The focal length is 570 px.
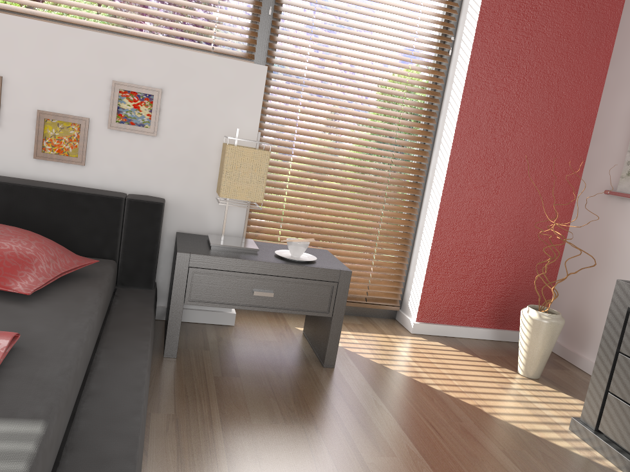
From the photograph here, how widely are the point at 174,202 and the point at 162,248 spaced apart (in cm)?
21

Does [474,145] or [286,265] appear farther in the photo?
[474,145]

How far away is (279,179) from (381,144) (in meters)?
0.58

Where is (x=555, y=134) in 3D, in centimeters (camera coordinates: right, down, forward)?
(127, -54, 303)

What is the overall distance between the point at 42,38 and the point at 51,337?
1.40 m

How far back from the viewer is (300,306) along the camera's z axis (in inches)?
90.9

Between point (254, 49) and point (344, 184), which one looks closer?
point (254, 49)

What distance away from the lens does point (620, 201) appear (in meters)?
2.83

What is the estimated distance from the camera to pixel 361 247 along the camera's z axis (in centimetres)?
310

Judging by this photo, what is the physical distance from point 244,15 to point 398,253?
1458 millimetres

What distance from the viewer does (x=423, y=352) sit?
2.78m

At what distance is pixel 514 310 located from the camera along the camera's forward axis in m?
3.19

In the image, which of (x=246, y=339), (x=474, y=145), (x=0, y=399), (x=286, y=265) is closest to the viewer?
(x=0, y=399)

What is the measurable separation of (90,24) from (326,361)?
1.83 metres

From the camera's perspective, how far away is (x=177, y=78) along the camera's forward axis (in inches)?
96.0

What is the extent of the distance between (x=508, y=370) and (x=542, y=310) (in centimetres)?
33

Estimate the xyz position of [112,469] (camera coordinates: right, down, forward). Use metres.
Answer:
(-0.42, 0.48, 1.17)

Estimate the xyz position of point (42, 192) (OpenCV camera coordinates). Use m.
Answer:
(-1.07, -0.17, 2.22)

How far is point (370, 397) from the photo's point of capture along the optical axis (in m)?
2.16

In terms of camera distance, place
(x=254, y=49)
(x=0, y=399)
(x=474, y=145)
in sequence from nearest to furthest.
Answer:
(x=0, y=399), (x=254, y=49), (x=474, y=145)

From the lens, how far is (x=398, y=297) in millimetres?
3198

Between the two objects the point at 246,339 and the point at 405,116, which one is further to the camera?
the point at 405,116

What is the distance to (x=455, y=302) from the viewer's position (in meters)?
3.09
